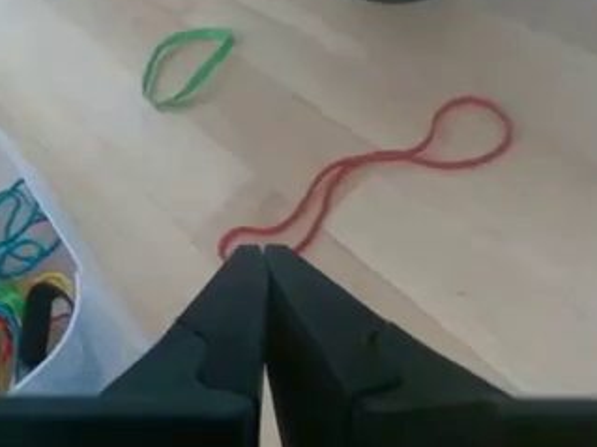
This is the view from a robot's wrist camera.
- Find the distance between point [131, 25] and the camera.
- It's roughly 40.9 centimetres from the lens.
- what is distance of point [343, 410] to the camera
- About 6.7 centimetres from the camera.
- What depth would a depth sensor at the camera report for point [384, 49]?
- I'd estimate 33.2 centimetres.
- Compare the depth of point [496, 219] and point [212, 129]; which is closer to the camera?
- Point [496, 219] sits closer.
